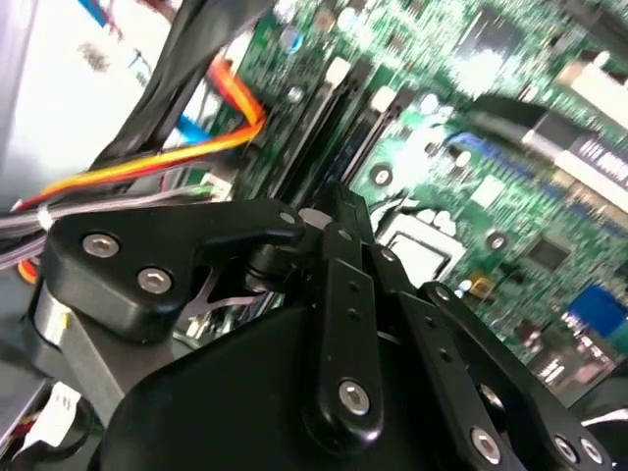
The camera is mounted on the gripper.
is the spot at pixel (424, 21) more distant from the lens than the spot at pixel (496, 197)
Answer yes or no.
no
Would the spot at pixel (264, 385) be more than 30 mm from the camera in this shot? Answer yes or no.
yes
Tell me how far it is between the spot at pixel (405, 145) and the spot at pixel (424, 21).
52 mm
